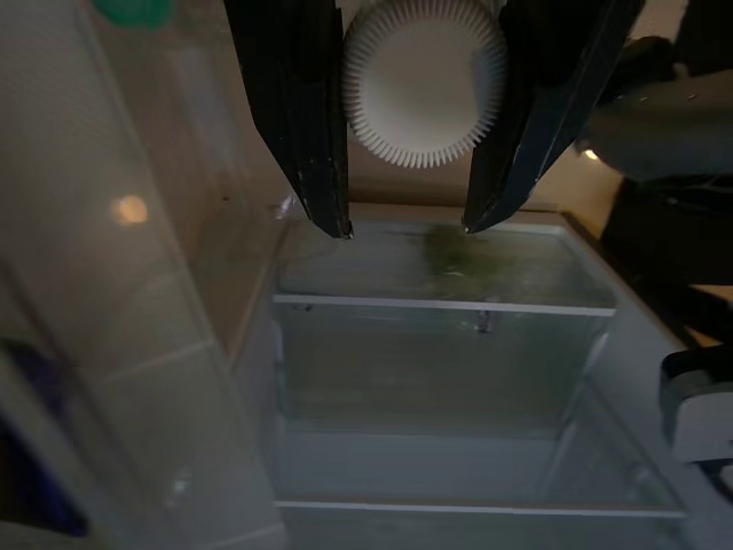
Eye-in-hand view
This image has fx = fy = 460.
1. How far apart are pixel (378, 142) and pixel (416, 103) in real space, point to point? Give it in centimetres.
1.0 cm
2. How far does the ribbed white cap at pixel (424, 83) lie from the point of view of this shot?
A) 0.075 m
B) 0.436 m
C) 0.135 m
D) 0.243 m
A)
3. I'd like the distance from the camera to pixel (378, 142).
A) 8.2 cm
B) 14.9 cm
A)
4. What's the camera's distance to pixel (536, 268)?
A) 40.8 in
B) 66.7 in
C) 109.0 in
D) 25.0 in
D)
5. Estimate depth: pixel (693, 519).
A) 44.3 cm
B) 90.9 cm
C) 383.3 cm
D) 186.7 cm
A)
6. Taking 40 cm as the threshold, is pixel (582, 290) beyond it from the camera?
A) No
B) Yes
B)
